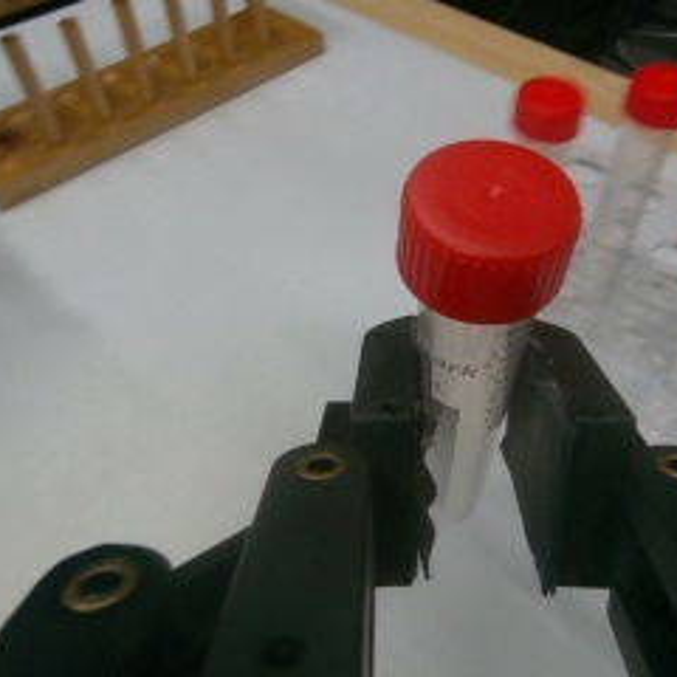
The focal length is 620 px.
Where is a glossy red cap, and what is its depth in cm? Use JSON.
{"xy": [667, 91], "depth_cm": 17.9}
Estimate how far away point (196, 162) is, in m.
0.358
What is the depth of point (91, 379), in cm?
26.3
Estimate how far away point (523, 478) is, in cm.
9.1
